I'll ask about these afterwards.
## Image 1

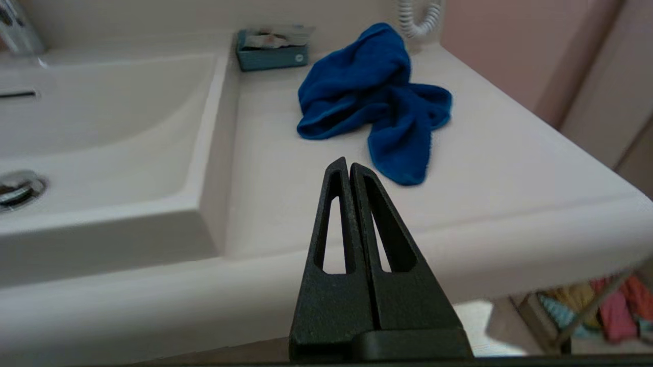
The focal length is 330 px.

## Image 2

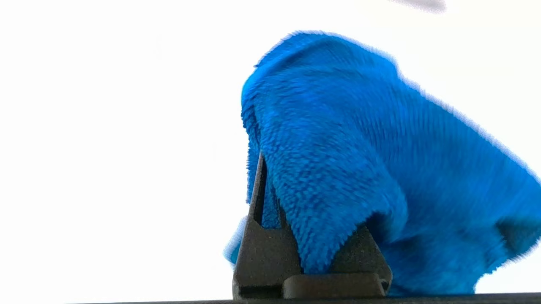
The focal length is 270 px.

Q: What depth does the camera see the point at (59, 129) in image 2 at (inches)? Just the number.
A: 7.3
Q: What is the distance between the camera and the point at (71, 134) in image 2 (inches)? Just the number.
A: 7.3
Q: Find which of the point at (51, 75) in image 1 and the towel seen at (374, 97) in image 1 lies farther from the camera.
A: point at (51, 75) in image 1
